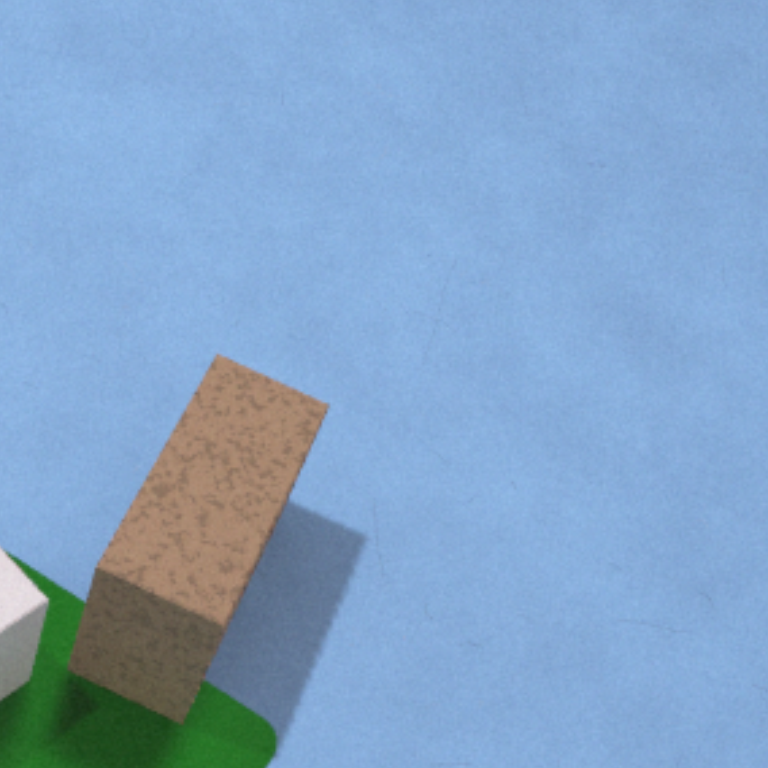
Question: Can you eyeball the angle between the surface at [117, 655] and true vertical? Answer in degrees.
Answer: 0 deg

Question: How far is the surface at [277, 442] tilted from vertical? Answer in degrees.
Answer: 90 deg

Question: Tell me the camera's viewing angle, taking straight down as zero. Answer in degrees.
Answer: 44 deg

